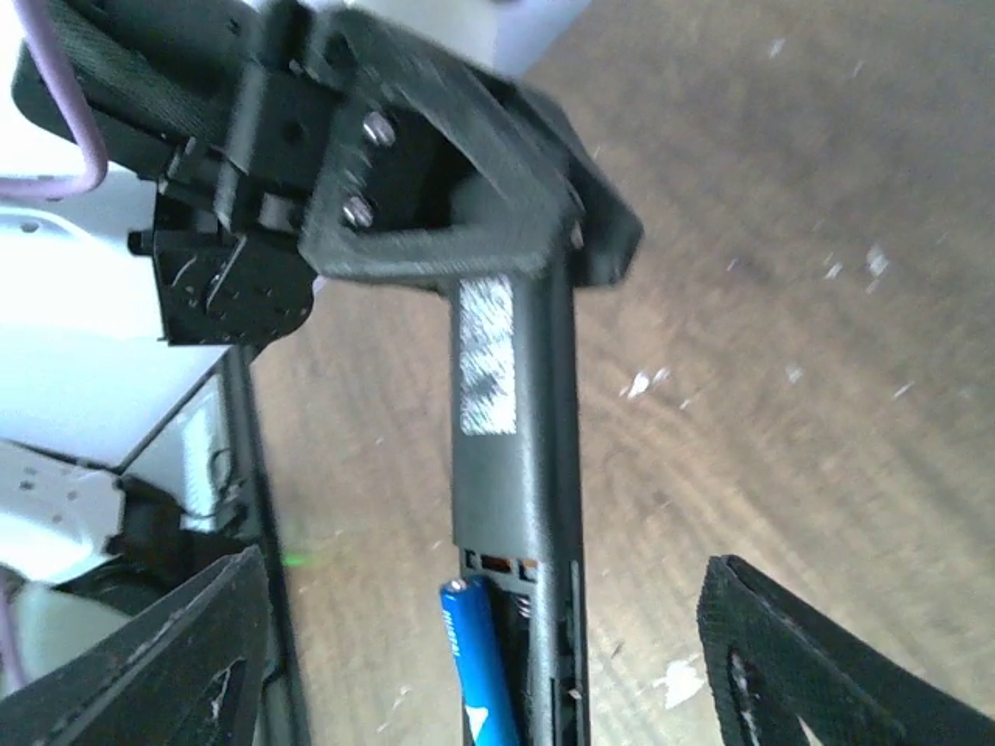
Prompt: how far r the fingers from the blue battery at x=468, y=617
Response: 9 millimetres

